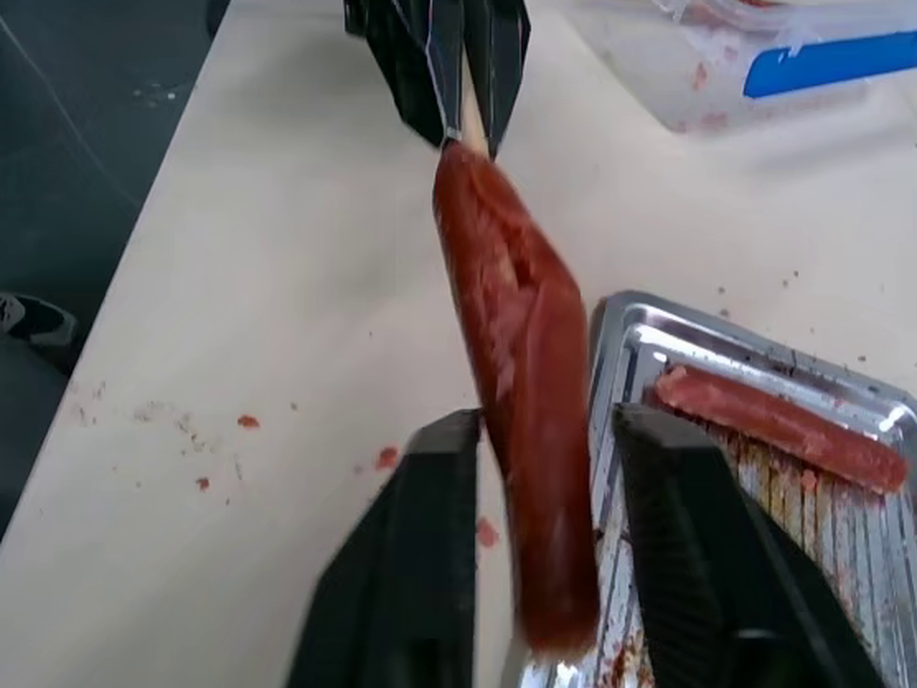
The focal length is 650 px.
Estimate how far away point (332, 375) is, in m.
0.200
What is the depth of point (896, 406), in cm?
24.3
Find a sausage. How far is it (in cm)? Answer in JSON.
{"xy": [518, 304], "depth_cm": 9.4}
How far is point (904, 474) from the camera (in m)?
0.222
